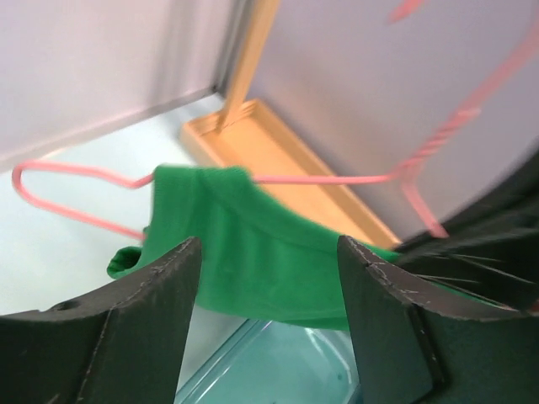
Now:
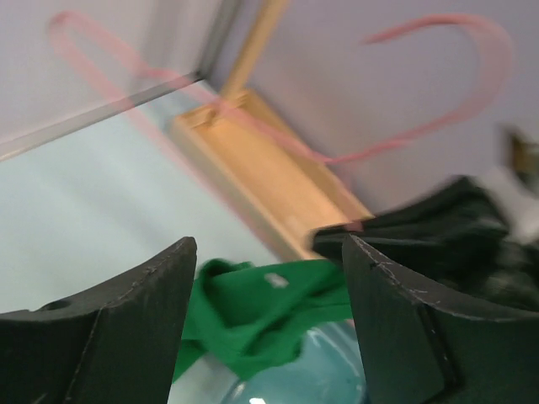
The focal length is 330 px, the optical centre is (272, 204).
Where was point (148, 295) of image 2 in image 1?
on the gripper
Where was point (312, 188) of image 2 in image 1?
[318, 191]
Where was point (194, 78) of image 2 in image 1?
[210, 92]
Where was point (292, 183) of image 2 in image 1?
[297, 185]
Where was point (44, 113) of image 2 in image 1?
[71, 122]
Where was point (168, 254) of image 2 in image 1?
on the gripper
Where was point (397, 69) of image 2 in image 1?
[389, 68]
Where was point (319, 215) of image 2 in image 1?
[323, 216]
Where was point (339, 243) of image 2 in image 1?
moved
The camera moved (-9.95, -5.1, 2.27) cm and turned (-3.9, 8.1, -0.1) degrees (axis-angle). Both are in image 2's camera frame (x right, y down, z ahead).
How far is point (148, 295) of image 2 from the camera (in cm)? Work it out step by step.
Same point in image 1: it moves with the camera, so can't triangulate
Estimated depth ≈ 9.4 cm
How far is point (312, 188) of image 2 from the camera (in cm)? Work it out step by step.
Same point in image 1: (318, 191)
Lens distortion: small
With the camera's turn undone = (318, 191) rotated by (3.9, -8.1, 0.1) degrees = (271, 169)
Disparity in x = 271 - 312 = -41 px
Pixels from centre = 271 - 272 = -1 px
Depth = (focal length × move right - pixels from centre × move ahead) / disparity = (330 × (-9.95) - (-1) × 2.27) / (-41) = (-3283.5 - (-2.27)) / (-41) = -3281.23 / (-41) = 80.0 cm
